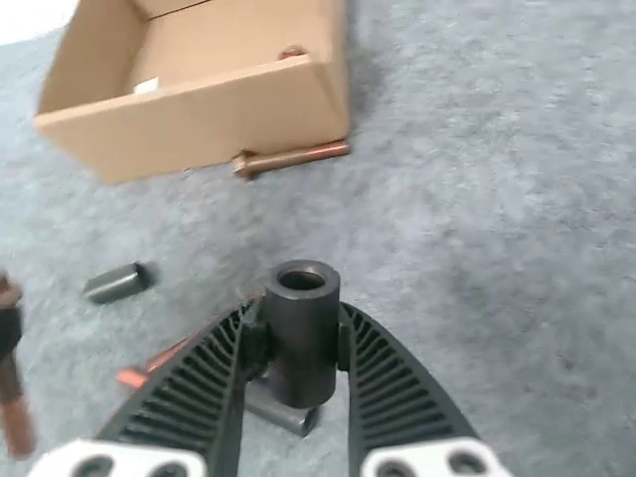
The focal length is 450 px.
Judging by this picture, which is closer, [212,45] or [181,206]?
[181,206]

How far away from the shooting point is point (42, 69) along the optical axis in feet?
1.417

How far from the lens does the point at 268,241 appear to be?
26.9 centimetres

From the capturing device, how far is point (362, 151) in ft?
0.921

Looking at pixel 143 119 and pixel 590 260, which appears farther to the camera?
pixel 143 119

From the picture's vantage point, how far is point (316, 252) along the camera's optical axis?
0.258 meters

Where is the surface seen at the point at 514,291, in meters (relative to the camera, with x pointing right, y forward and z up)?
(0.091, 0.219, -0.026)

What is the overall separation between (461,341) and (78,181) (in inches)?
11.72

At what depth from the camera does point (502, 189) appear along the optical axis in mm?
244

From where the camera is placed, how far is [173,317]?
0.264 meters

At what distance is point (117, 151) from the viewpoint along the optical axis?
0.296 m

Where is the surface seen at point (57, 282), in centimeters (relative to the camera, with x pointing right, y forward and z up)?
(-18.0, 30.0, -2.9)

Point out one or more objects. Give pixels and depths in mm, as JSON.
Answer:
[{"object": "dark sleeve", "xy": [301, 323], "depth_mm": 113}]

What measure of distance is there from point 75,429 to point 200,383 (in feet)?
0.684

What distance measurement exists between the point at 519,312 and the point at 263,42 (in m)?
0.273

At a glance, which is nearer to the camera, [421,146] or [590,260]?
[590,260]

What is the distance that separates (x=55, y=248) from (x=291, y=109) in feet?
0.647

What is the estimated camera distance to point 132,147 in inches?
11.51
